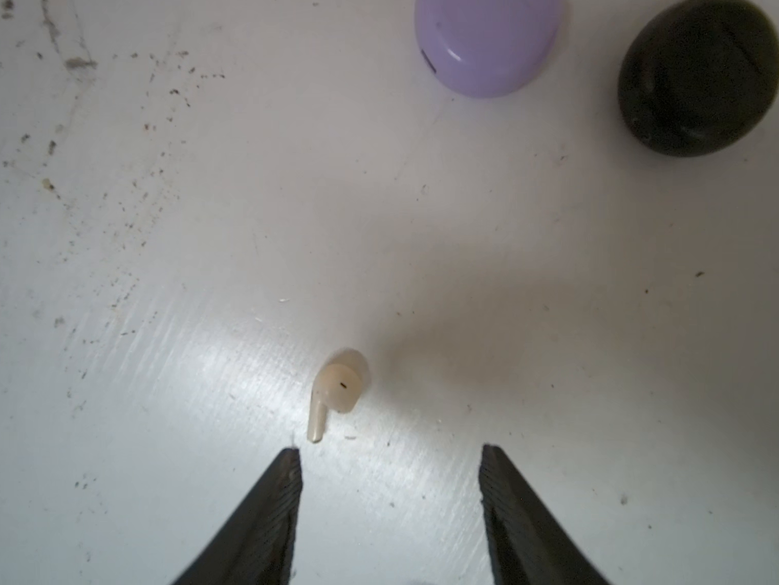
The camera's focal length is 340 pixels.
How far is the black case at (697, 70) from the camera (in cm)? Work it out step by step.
Physical size ≈ 4.8 cm
Edge pixels: (659, 13), (741, 137)
Size in pixels = √((741 - 659)² + (137 - 13)²) = 149 px
Depth = focal length × physical size / size in pixels = 340 × 4.8 / 149 = 11.0 cm
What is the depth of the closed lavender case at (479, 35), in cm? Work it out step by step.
Physical size ≈ 4.6 cm
Edge pixels: (415, 35), (556, 35)
Size in pixels = 556 - 415 = 141 px
Depth = focal length × physical size / size in pixels = 340 × 4.6 / 141 = 11.1 cm
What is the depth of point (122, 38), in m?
0.129
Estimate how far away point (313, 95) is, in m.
0.130
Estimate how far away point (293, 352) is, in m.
0.136
